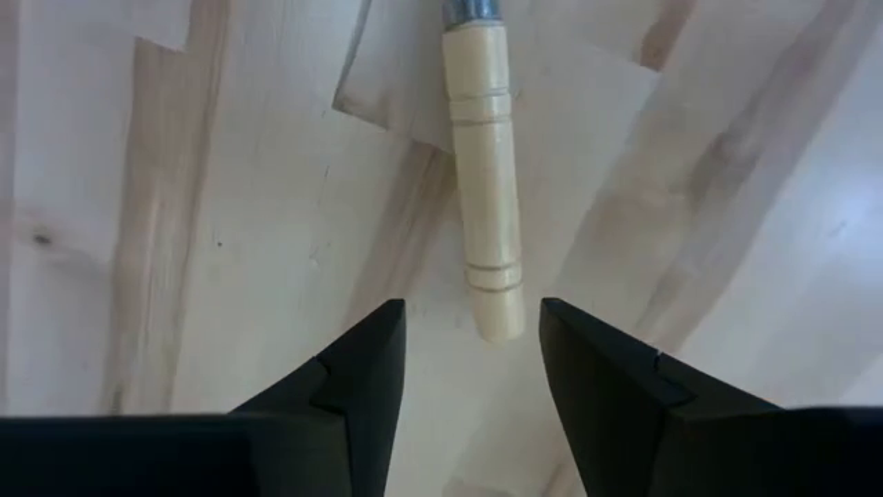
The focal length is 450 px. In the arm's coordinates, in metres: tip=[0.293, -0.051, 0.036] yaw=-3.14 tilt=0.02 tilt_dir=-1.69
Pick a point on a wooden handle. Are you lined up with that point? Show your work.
Wooden handle: at (482, 180)
Spot straight below the gripper: (473, 273)
Error right in the image ≈ 0.002 m
Error up in the image ≈ 0.029 m
Image right, in the arm's axes = (cos(yaw), sin(yaw)) = (cos(-3.14), sin(-3.14)) = (-1.000, -0.002)
Image up, in the arm's axes = (-sin(yaw), cos(yaw)) = (0.002, -1.000)
Move = error right * image right + error up * image up = 0.002 * (-1.000, -0.002) + 0.029 * (0.002, -1.000) = (-0.002, -0.029) m
New position = tip + move = (0.293, -0.051) + (-0.002, -0.029) = (0.291, -0.080) m
Length of the move = sqrt((-0.002)^2 + (-0.029)^2) = 0.029 m
Lined up (within 0.02 m)? 0.029 >= 0.02, so no
